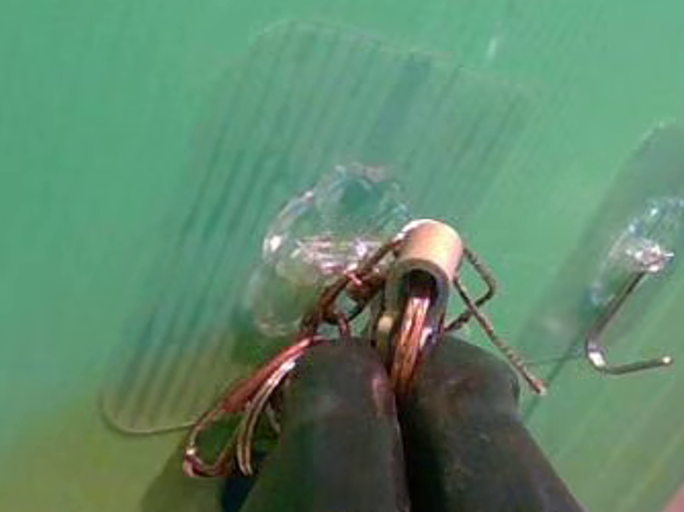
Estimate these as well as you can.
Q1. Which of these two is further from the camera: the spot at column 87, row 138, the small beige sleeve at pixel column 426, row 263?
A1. the small beige sleeve at pixel column 426, row 263

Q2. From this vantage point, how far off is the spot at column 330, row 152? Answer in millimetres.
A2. approx. 102 millimetres

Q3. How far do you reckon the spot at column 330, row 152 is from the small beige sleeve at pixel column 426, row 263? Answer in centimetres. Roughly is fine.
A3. approx. 2 centimetres

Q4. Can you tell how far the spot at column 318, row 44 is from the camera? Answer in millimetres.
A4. approx. 91 millimetres

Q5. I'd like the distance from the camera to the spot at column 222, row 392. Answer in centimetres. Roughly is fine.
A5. approx. 11 centimetres

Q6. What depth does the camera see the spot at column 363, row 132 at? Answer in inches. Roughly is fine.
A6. approx. 4 inches

